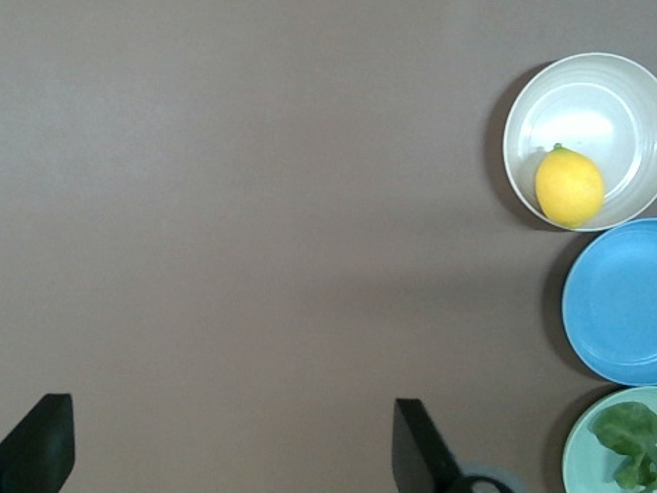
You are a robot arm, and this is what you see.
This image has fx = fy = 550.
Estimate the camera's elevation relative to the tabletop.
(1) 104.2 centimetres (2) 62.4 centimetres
(2)

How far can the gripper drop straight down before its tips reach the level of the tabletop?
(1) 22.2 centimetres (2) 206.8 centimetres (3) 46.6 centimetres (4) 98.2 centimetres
(3)

